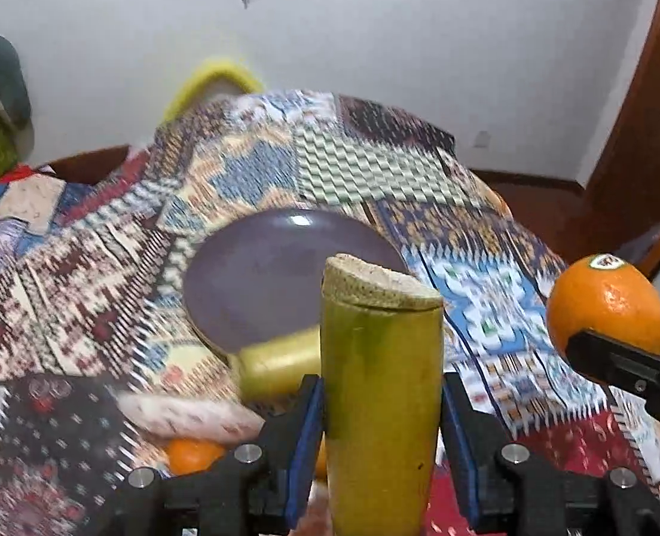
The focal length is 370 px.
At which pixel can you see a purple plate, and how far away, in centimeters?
(263, 276), 32.6 centimeters

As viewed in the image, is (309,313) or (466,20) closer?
(309,313)

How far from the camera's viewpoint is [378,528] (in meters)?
0.103

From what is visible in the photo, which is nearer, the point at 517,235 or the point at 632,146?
the point at 517,235

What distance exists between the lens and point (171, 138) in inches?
22.95

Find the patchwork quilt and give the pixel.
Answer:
[54,324]

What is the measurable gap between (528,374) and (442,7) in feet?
4.996

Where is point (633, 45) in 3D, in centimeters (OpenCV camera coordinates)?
(164.8, -134.8, 125.5)

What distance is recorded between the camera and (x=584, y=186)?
1.897 metres

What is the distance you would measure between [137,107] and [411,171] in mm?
1271

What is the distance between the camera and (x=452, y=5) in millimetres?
1179

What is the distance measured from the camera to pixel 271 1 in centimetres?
109.6

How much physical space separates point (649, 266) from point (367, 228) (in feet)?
4.051

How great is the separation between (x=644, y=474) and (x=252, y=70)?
1561 mm

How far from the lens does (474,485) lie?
0.064m

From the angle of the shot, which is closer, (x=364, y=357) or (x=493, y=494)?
(x=493, y=494)

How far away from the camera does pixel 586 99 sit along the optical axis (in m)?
1.542

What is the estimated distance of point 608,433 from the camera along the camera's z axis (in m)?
0.219

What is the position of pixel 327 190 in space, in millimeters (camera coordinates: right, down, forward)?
(-4, -101, 472)
